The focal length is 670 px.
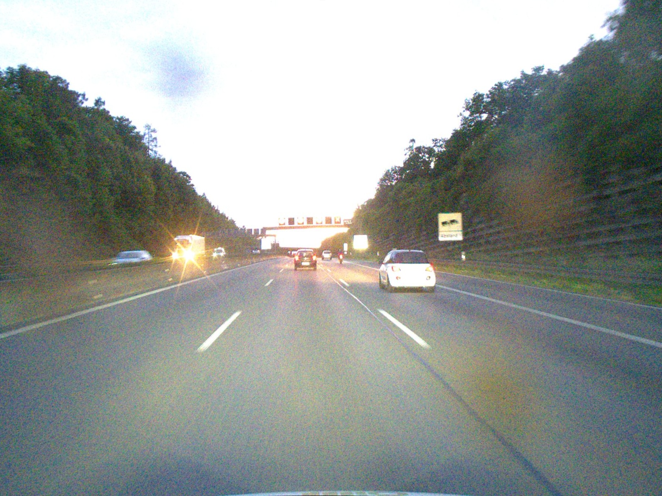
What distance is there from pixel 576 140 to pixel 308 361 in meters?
33.1

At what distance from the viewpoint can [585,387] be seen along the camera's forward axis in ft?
24.2

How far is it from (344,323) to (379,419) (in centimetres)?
768

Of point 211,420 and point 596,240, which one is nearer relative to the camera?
point 211,420

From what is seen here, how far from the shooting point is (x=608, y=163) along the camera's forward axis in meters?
33.8

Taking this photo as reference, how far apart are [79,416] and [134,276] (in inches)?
713

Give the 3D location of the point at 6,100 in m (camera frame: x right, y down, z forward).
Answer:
(-38.02, -16.48, 77.53)

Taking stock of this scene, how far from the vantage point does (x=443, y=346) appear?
1033 centimetres

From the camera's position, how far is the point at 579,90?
3865cm

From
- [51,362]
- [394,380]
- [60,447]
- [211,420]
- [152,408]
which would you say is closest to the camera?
[60,447]

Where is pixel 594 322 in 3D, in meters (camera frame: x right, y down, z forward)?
(5.44, 1.47, 13.90)

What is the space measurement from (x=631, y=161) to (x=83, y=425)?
30.7m

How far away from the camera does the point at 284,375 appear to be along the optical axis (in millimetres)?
8005

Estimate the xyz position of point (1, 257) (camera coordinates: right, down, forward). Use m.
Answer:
(-31.83, 0.86, 64.10)

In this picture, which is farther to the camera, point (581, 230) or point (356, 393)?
point (581, 230)

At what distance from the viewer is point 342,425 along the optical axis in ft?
19.1

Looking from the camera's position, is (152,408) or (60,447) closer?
(60,447)

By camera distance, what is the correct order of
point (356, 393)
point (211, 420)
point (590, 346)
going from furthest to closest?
point (590, 346) → point (356, 393) → point (211, 420)

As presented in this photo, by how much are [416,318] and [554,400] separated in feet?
25.3

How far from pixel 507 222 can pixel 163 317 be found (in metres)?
37.1

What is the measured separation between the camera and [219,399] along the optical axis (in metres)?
6.74

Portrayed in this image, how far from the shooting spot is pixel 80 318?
14.6 metres

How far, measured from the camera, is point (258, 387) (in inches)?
288
